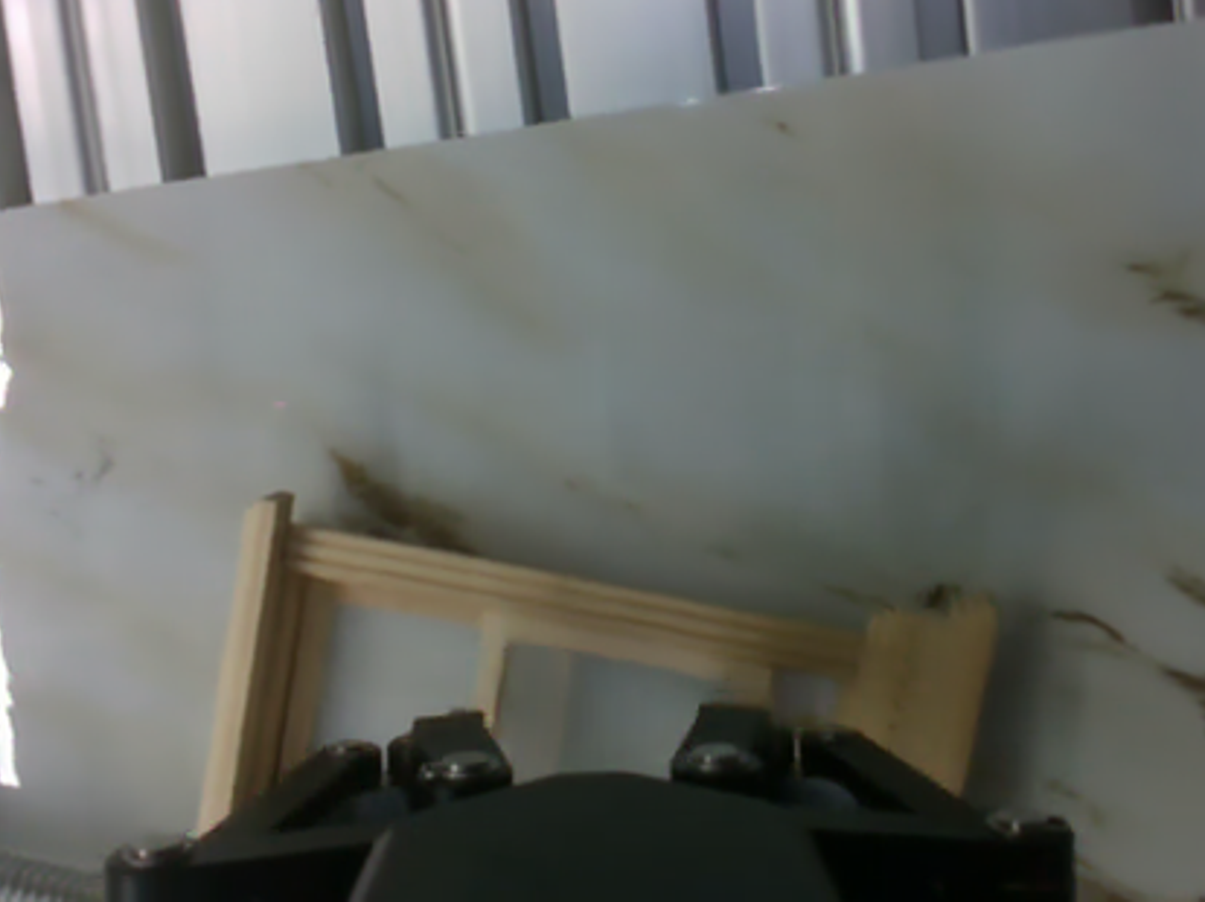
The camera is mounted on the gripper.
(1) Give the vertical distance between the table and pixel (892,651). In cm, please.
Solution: 1.8 centimetres
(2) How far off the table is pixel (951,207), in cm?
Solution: 0.0 centimetres
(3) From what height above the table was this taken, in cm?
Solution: 26.8 centimetres
